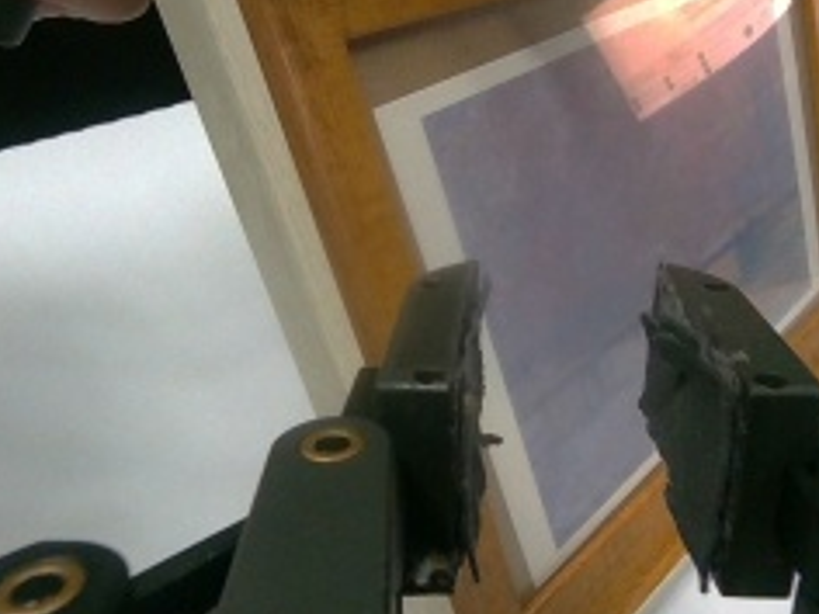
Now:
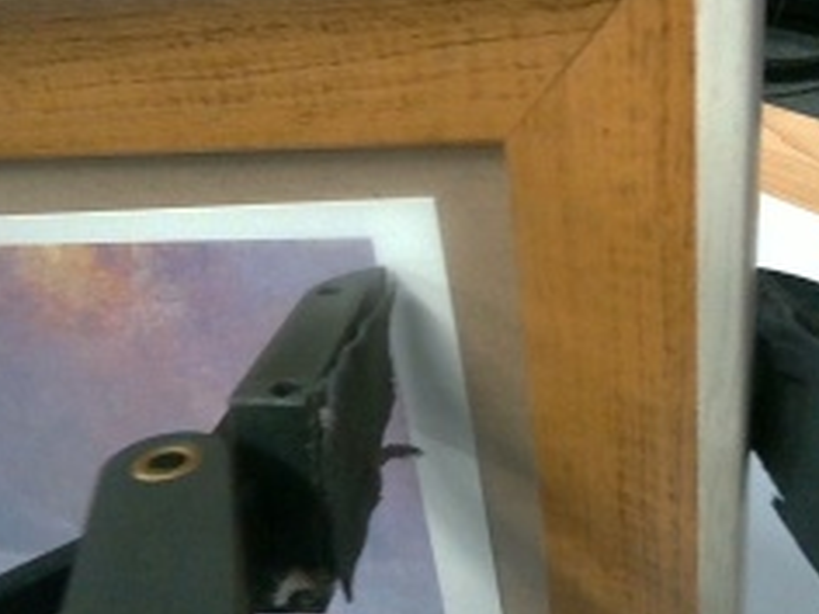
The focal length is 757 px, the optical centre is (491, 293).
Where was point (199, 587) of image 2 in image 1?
on the gripper
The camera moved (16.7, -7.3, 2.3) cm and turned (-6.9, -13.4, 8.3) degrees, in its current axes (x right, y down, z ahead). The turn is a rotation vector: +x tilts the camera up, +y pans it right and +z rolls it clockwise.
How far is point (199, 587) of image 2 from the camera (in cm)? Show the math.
In image 1: it moves with the camera, so can't triangulate
Depth ≈ 5.2 cm
